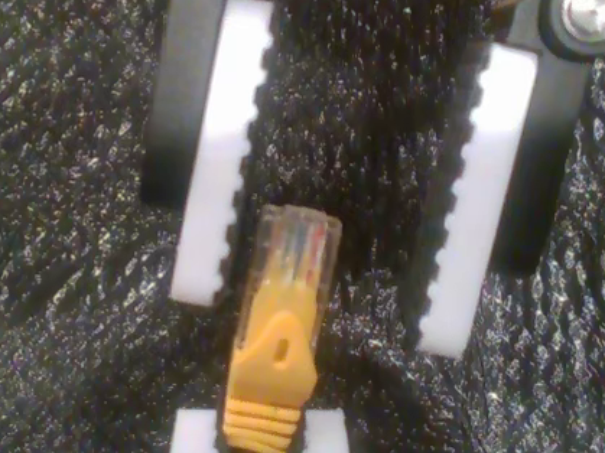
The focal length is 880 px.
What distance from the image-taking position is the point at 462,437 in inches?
13.15

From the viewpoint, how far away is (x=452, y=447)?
0.33 m

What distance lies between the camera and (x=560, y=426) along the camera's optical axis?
33.5 centimetres

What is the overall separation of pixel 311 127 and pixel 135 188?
0.07m

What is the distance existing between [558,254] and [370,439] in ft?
0.34

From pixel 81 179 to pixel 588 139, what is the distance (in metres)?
0.20

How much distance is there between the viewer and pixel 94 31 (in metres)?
0.36

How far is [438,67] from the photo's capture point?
1.174 ft

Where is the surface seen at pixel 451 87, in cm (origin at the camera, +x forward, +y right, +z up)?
(35.6, 5.9, 5.6)

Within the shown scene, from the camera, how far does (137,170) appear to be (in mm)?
351

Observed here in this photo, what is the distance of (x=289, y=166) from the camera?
1.153ft

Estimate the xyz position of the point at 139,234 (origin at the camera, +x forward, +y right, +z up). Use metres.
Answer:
(0.347, -0.065, -0.003)

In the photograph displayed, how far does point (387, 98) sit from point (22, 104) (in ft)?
0.49

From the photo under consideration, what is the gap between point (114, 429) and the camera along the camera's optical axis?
13.12 inches

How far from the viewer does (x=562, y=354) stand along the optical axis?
0.34 m

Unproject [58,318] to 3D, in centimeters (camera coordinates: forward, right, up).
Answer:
(34.1, -9.6, -3.6)

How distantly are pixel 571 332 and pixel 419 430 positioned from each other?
6.9cm

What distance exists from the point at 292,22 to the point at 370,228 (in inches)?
3.58
